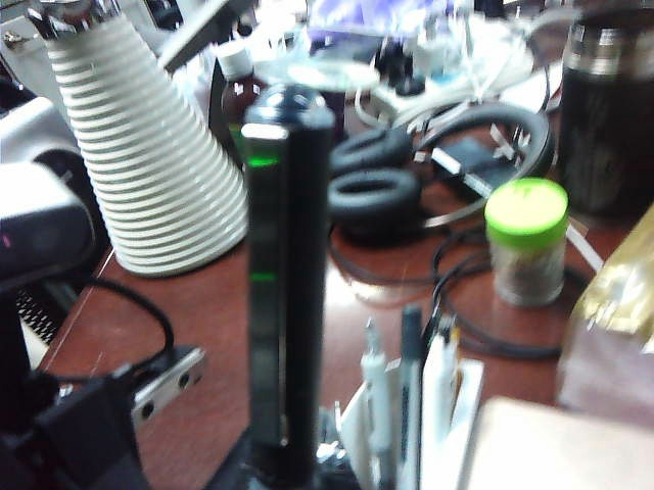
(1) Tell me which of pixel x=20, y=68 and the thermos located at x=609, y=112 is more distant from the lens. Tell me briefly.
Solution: Pixel x=20, y=68 lies farther out.
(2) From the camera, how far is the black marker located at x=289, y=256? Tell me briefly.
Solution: I'd estimate 6.1 centimetres.
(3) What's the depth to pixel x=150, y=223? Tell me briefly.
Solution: Roughly 46.3 centimetres.
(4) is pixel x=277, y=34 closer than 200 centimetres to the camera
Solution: yes
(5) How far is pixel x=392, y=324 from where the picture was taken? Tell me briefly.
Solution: The camera is 36.7 centimetres from pixel x=392, y=324.
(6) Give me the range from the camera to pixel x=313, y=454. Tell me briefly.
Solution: The camera is 7.7 centimetres from pixel x=313, y=454.
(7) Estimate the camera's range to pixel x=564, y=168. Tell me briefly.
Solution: It's roughly 38.9 centimetres from the lens.
